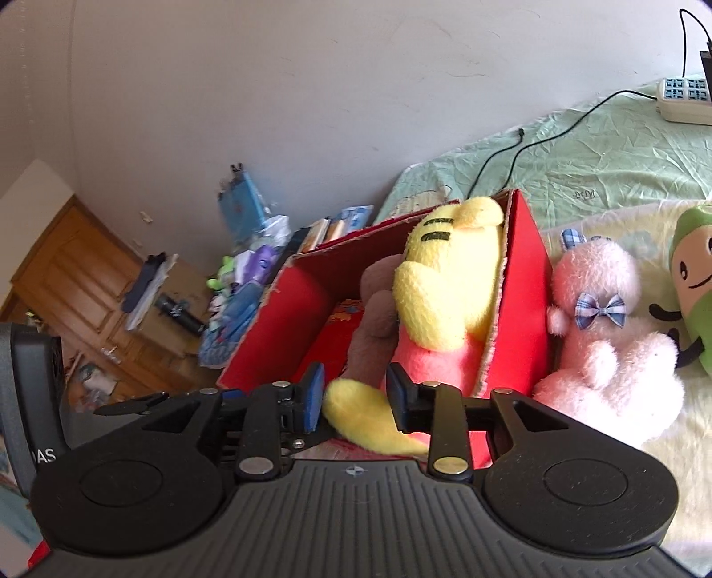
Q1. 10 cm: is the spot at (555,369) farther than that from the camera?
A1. yes

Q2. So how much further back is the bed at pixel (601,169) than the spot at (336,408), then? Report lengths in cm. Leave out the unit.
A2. 16.9

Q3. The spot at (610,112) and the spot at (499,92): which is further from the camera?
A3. spot at (499,92)

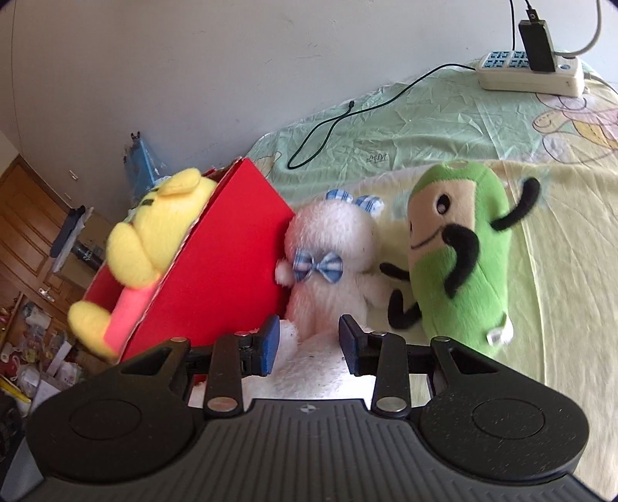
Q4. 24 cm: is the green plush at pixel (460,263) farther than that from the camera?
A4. no

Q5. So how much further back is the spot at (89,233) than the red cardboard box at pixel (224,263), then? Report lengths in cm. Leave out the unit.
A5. 86.2

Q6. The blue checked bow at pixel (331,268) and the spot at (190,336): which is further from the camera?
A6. blue checked bow at pixel (331,268)

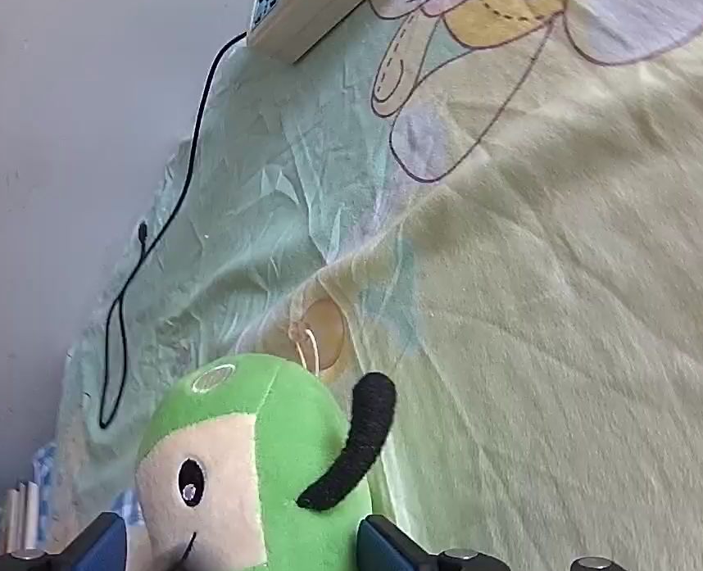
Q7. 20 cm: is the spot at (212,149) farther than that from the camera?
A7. yes

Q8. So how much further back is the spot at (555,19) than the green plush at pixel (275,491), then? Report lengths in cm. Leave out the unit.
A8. 5.4

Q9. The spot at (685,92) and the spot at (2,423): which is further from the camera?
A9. spot at (2,423)

